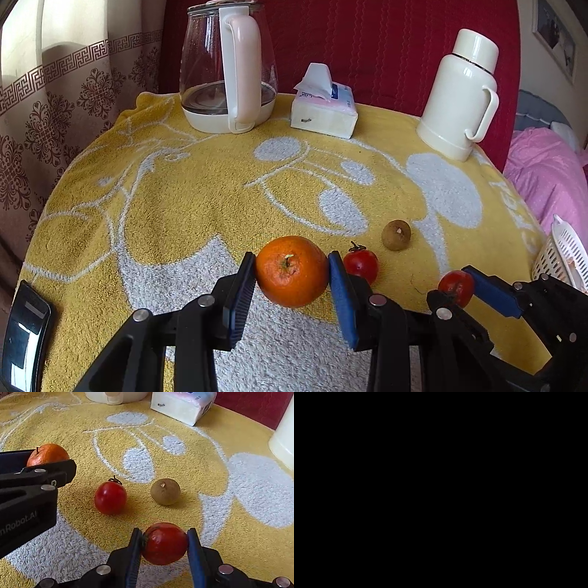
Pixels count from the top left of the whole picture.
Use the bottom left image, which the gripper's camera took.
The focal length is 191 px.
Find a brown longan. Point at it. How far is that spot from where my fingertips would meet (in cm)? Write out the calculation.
Where the fingertips would meet: pixel (164, 538), depth: about 12.9 cm
Brown longan: pixel (166, 492), depth: about 17.4 cm
Ahead = object depth - fingertip depth = 17.4 - 12.9 = 4.5 cm
Right of the fingertips: about 0.2 cm
Down from the fingertips: about -3.1 cm
Straight-line distance = sqrt(ahead^2 + right^2 + down^2) = sqrt(4.5^2 + 0.2^2 + (-3.1)^2) = 5.5 cm
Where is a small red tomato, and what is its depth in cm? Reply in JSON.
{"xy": [165, 543], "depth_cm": 10.5}
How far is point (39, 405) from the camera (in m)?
0.270
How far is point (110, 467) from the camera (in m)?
0.210
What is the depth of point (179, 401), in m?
0.300
